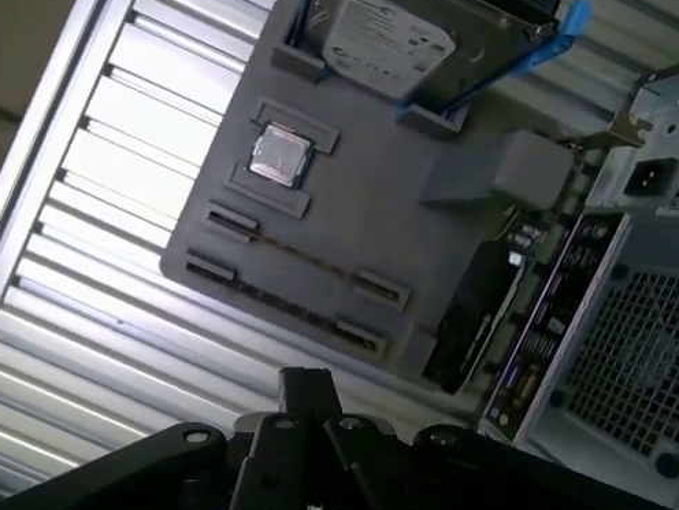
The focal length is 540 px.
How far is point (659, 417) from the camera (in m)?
0.246
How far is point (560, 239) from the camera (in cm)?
38.1
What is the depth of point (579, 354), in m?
0.314
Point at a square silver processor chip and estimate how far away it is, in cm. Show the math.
Position in the image: (282, 152)
Edge pixels: (255, 144), (305, 167)
Apparent span = sqrt((305 - 255)**2 + (167 - 144)**2) = 55 px
True span ~ 3.6 cm
Distance = focal length * true span / apparent span = 540 * 3.6 / 55 = 35.3 cm
